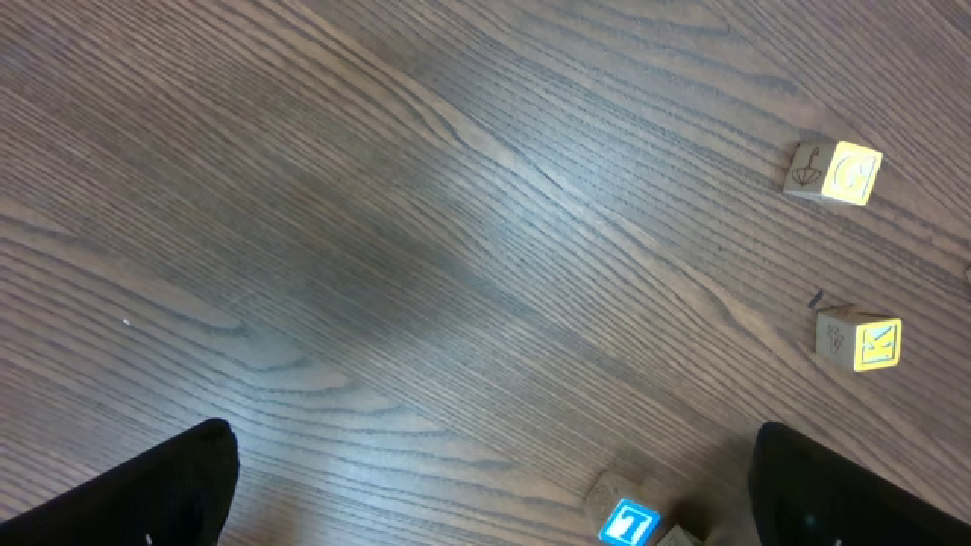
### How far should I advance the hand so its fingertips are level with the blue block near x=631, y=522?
5.1 in

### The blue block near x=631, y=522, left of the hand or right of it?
right

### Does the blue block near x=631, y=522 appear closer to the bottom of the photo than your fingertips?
yes

